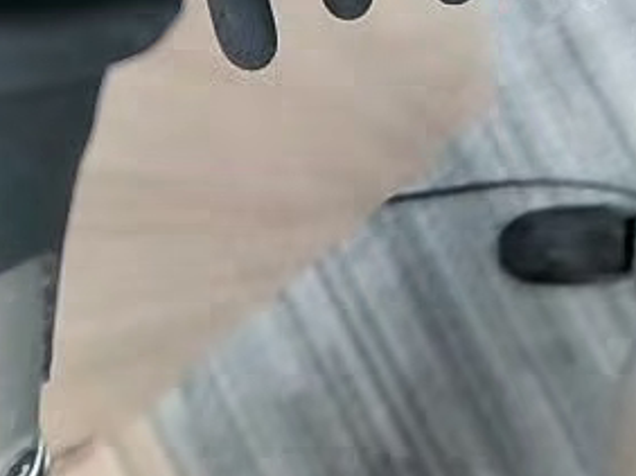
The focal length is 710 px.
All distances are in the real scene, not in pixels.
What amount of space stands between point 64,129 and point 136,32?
0.010 metres

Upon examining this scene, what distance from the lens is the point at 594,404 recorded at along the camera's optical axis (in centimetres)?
59.9

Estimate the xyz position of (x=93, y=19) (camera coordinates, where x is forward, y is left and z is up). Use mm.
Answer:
(49, 16, 15)

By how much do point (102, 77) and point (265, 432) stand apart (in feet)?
2.061

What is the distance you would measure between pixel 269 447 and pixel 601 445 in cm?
27.8

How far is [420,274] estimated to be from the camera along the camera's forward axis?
24.27 inches

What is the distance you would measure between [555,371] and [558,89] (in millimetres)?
232

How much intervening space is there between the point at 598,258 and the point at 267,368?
0.976ft

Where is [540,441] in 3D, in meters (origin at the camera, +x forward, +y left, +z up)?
(0.611, -0.182, -0.165)

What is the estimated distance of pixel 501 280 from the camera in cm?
60.4

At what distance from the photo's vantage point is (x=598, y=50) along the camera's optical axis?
0.569m

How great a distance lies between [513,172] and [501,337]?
0.453 feet

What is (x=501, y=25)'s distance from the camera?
581 millimetres

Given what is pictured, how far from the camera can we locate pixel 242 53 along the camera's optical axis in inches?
6.19

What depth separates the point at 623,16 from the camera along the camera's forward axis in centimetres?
56.2

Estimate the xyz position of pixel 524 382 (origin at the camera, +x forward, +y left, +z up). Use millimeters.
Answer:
(609, -171, -118)

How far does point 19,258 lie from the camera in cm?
6.1

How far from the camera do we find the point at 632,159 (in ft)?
1.881
